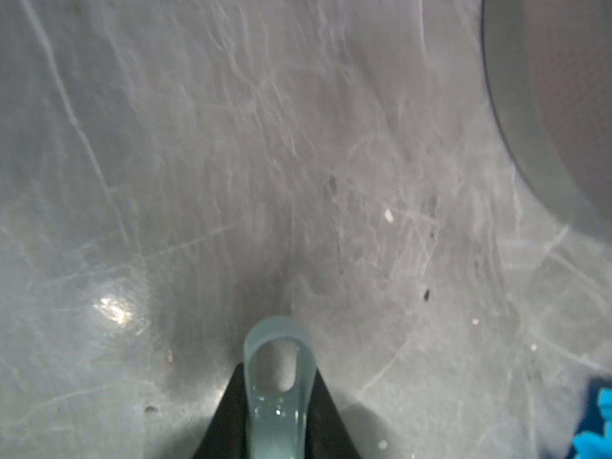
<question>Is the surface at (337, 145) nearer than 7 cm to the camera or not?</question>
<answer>no</answer>
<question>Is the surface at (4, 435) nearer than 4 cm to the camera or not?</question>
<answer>no</answer>
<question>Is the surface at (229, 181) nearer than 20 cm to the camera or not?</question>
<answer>yes</answer>
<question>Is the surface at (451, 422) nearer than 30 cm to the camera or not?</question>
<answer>yes</answer>
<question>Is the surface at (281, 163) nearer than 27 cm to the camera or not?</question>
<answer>yes</answer>
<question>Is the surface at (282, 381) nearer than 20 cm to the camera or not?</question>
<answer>yes</answer>
